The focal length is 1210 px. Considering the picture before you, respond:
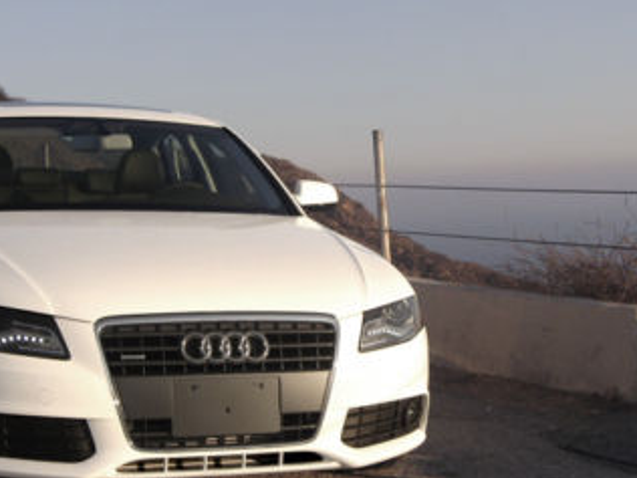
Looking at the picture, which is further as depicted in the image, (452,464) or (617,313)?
(617,313)

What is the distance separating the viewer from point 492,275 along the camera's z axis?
36.8ft

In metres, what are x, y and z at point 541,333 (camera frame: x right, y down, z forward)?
(1.46, 0.62, 7.88)

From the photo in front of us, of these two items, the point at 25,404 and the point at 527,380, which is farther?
the point at 527,380

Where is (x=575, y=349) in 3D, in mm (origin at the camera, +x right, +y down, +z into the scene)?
(1625, 702, 7589)

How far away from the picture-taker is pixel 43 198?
592cm

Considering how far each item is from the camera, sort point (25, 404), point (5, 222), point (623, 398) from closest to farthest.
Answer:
point (25, 404) → point (5, 222) → point (623, 398)

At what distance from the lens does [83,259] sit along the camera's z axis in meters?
4.76

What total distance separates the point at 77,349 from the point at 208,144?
260 centimetres

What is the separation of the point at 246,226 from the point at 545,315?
2.93 meters

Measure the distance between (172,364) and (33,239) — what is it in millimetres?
999

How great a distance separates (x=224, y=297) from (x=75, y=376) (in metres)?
0.61

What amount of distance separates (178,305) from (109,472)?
0.63 meters

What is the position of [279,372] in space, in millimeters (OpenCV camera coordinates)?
(-143, 490, 4495)

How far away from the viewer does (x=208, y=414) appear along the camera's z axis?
4.39 meters

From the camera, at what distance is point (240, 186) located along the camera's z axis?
6.48 metres

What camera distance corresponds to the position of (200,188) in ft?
20.7

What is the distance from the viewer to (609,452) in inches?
236

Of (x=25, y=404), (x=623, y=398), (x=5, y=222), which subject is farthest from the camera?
(x=623, y=398)

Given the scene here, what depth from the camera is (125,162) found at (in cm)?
625

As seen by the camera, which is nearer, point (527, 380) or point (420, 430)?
point (420, 430)

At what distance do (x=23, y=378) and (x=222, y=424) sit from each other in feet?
2.34

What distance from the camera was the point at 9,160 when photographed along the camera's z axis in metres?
6.14
